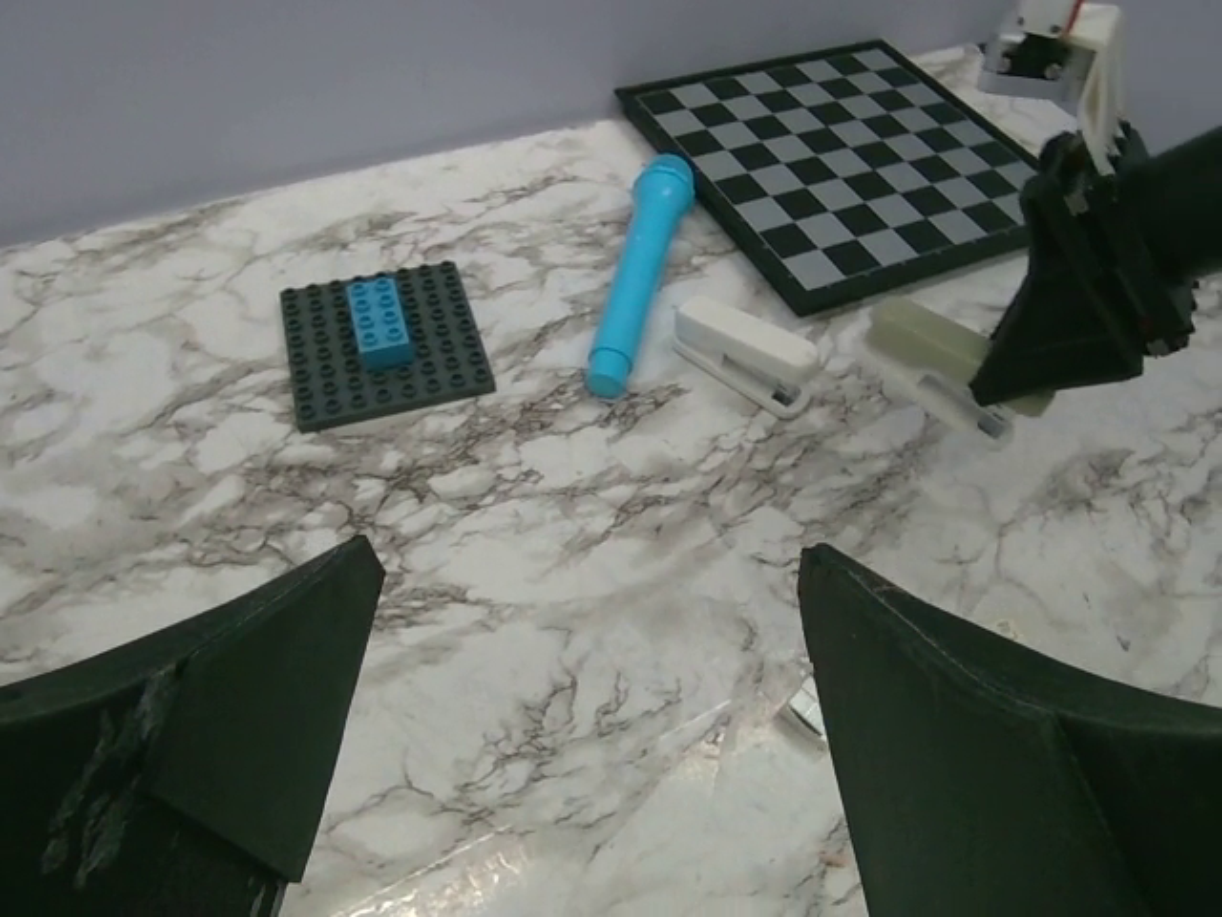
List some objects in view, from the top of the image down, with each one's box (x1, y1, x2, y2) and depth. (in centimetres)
- black and white chessboard: [617, 42, 1037, 315], 64.0 cm
- blue toy microphone: [586, 155, 695, 399], 57.7 cm
- blue toy brick: [346, 277, 414, 373], 48.9 cm
- small white object: [674, 296, 819, 418], 47.9 cm
- white stapler: [861, 298, 1052, 447], 42.0 cm

